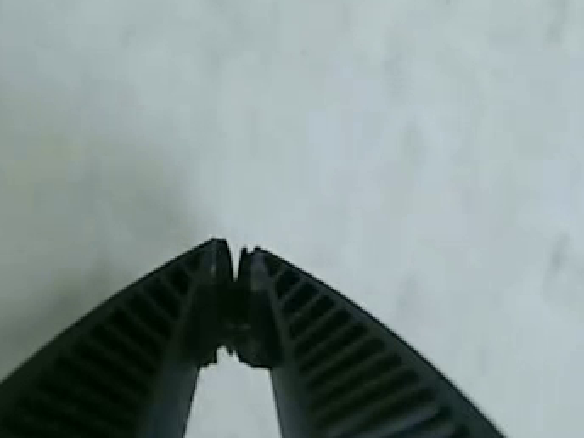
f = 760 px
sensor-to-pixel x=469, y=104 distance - 0.17 meters
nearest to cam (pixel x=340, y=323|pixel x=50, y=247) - pixel x=340, y=323
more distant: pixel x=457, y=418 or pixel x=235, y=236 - pixel x=235, y=236
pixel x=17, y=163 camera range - 0.13 meters
